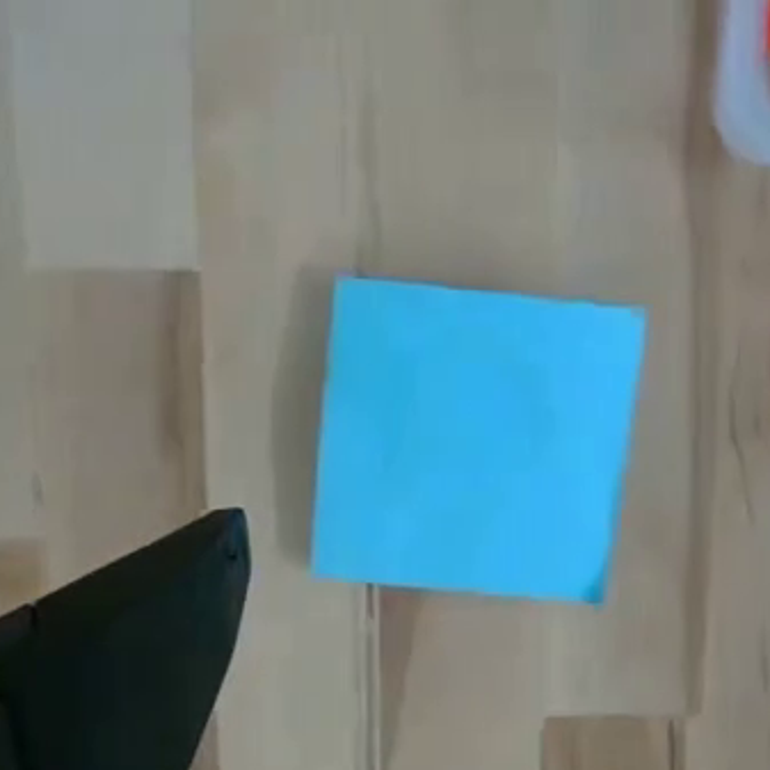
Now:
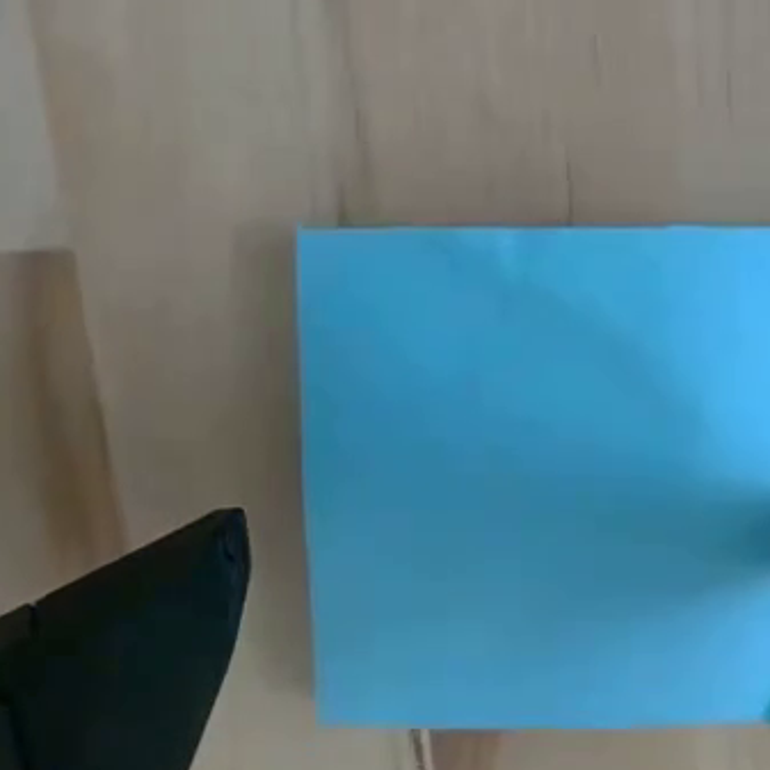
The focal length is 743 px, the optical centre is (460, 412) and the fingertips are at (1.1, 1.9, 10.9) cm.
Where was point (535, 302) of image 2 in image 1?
[468, 331]
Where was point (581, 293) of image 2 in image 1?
[494, 328]
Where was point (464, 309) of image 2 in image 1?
[426, 330]
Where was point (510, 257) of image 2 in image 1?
[458, 306]
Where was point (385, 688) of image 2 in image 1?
[356, 562]
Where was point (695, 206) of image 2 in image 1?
[564, 285]
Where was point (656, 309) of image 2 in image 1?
[536, 343]
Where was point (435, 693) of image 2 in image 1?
[386, 559]
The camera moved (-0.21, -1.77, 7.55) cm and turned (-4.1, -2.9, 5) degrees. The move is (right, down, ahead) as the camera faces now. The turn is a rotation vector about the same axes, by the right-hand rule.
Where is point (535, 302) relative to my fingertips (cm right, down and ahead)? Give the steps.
Same point in image 1: (468, 331)
Lens distortion: small
Corrected for the turn = (468, 331) rotated by (4.1, 2.9, -5) degrees = (496, 275)
Shift in x = 496 - 535 = -39 px
Pixels from centre = 496 - 460 = 36 px
Depth = (focal length × move right - pixels from centre × move ahead) / shift = (743 × (-0.21) - 36 × 7.55) / (-39) = (-156.03 - 271.8) / (-39) = -427.83 / (-39) = 11.0 cm
Right of the camera = (x - centre x) × depth / focal length = (535 - 460) × 11.0 / 743 = 1.1 cm
Down from the camera = (y - centre y) × depth / focal length = (302 - 412) × 11.0 / 743 = -1.6 cm
Offset = (right, down, depth) - fingertips = (1.1, -1.6, 11.0) - (1.1, 1.9, 10.9) = (0.0, -3.5, 0.1) cm
Between the fingers? no
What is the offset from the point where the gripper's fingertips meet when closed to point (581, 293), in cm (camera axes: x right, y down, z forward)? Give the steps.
Same point in image 1: (494, 328)
Lens distortion: small
Corrected for the turn = (494, 328) rotated by (4.1, 2.9, -5) degrees = (522, 269)
Shift in x = 522 - 581 = -59 px
Pixels from centre = 522 - 460 = 62 px
Depth = (focal length × move right - pixels from centre × move ahead) / shift = (743 × (-0.21) - 62 × 7.55) / (-59) = (-156.03 - 468.1) / (-59) = -624.13 / (-59) = 10.6 cm
Right of the camera = (x - centre x) × depth / focal length = (581 - 460) × 10.6 / 743 = 1.7 cm
Down from the camera = (y - centre y) × depth / focal length = (293 - 412) × 10.6 / 743 = -1.7 cm
Offset = (right, down, depth) - fingertips = (1.7, -1.7, 10.6) - (1.1, 1.9, 10.9) = (0.6, -3.6, -0.3) cm
Between the fingers? no
